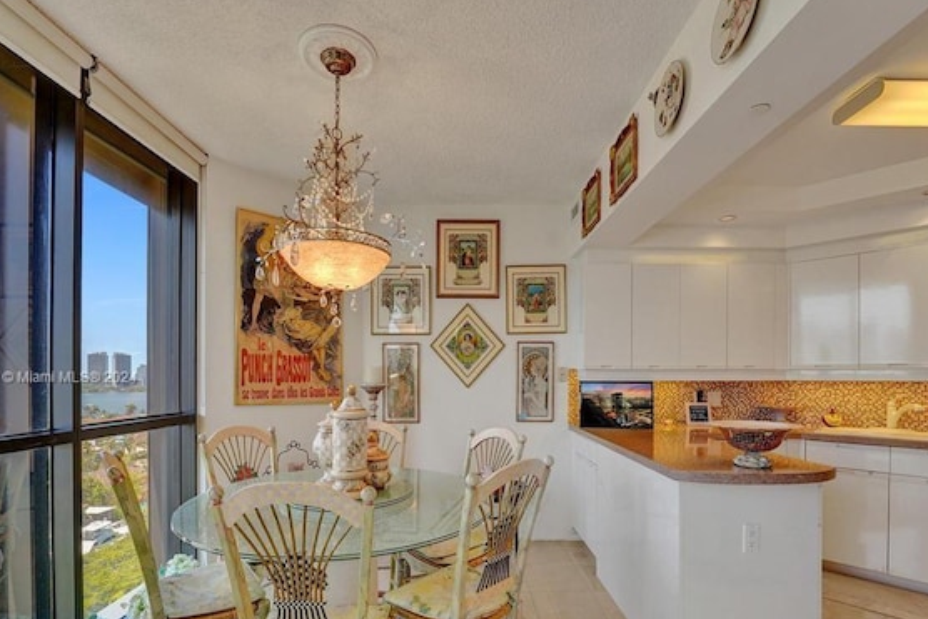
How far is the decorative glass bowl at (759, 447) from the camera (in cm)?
200.0
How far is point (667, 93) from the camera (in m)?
1.89
